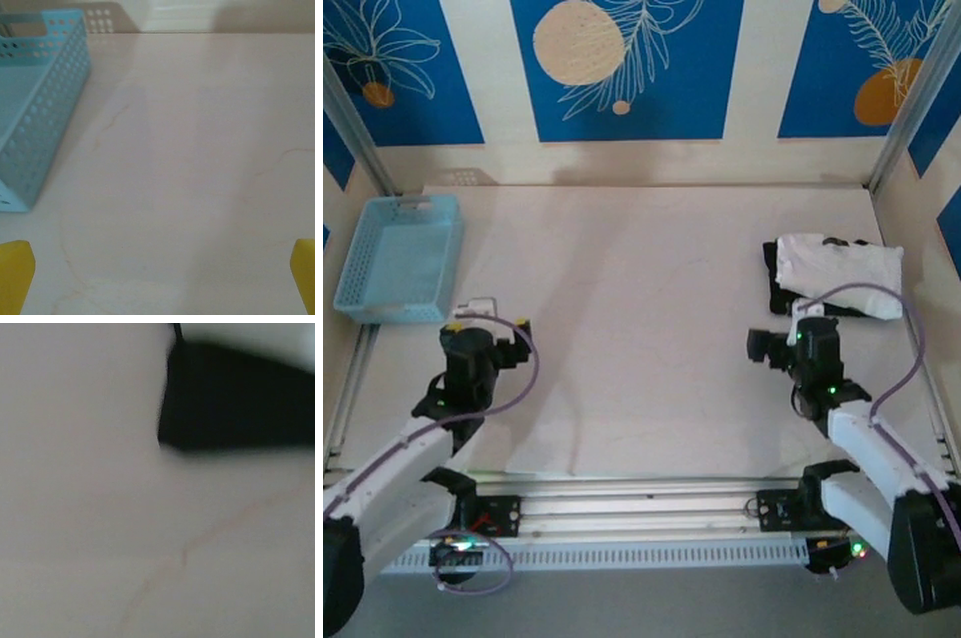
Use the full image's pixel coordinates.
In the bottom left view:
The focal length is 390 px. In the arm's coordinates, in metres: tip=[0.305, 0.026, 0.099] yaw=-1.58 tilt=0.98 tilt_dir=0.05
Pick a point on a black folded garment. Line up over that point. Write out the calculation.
Black folded garment: pixel (298, 417)
Where the gripper would land: (159, 636)
Error right in the picture ≈ 0.068 m
Error up in the picture ≈ 0.092 m
Picture right, in the arm's axes = (cos(yaw), sin(yaw)) = (cos(-1.58), sin(-1.58)) = (-0.009, -1.000)
Picture up, in the arm's axes = (-sin(yaw), cos(yaw)) = (1.000, -0.009)
Move = error right · picture right + error up · picture up = 0.068 · (-0.009, -1.000) + 0.092 · (1.000, -0.009) = (0.091, -0.069) m
Target = tip + move = (0.305, 0.026) + (0.091, -0.069) = (0.396, -0.043) m
Length of the move = √(0.091² + (-0.069)²) = 0.114 m
Lined up before moving (within 0.02 m)? 0.114 ≥ 0.02, so no
